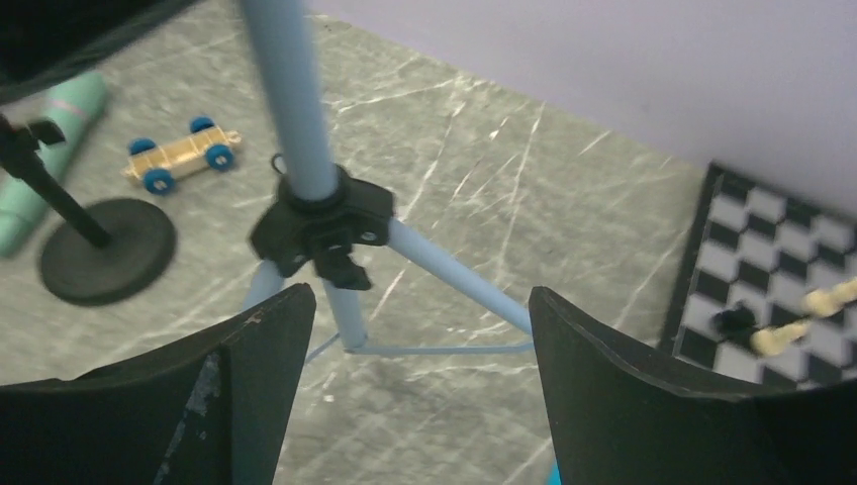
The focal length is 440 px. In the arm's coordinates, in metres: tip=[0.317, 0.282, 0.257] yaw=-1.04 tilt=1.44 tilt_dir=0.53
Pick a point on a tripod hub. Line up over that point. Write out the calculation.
Tripod hub: at (304, 231)
Going straight down, the gripper lands at: (433, 427)
Error right in the image ≈ -0.050 m
Error up in the image ≈ 0.039 m
Image right, in the arm's axes = (cos(yaw), sin(yaw)) = (cos(-1.04), sin(-1.04)) = (0.506, -0.862)
Image up, in the arm's axes = (-sin(yaw), cos(yaw)) = (0.862, 0.506)
Move = error right × image right + error up × image up = -0.050 × (0.506, -0.862) + 0.039 × (0.862, 0.506) = (0.008, 0.063) m
Goal = tip + move = (0.317, 0.282) + (0.008, 0.063) = (0.325, 0.345) m
Distance to move = √(0.008² + 0.063²) = 0.064 m
Lined up before moving (within 0.02 m)? 0.064 ≥ 0.02, so no
